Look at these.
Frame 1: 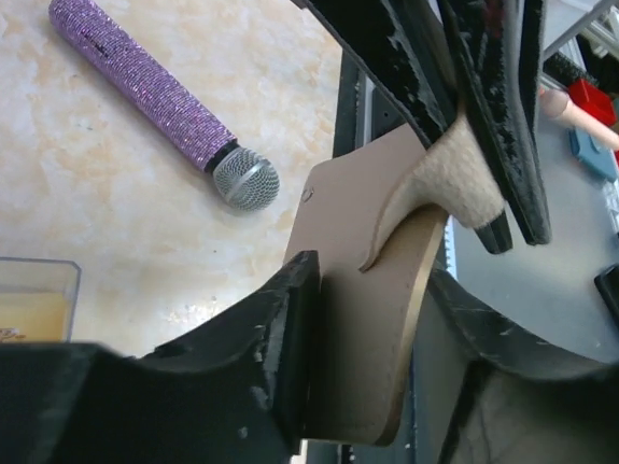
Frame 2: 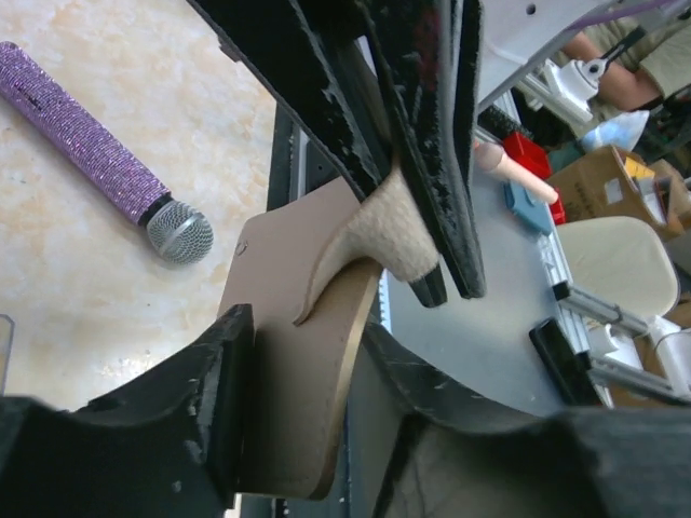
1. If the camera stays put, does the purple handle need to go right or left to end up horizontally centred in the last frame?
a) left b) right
b)
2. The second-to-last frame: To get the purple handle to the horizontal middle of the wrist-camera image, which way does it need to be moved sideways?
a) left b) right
b)
